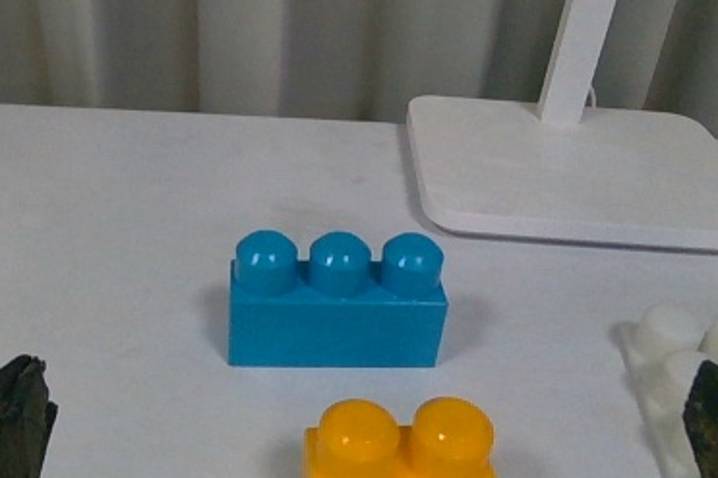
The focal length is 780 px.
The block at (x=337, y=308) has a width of 2.4 inches.
